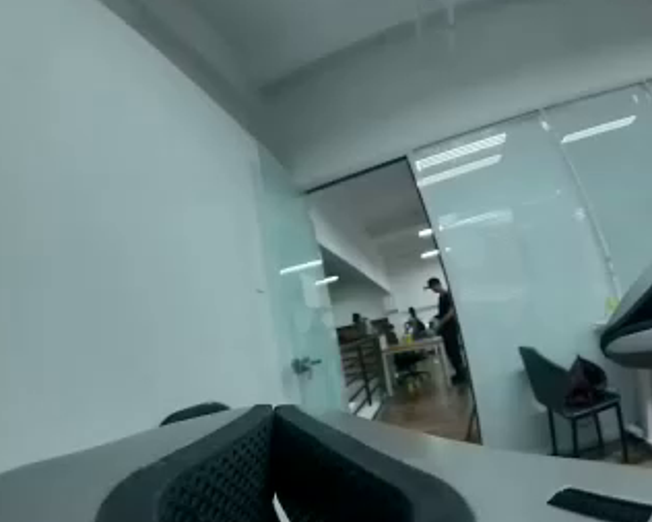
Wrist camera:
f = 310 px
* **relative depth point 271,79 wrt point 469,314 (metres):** 0.48
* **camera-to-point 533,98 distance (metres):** 2.13
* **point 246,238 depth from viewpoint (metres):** 1.60
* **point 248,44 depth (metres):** 2.18
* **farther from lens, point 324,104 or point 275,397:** point 324,104
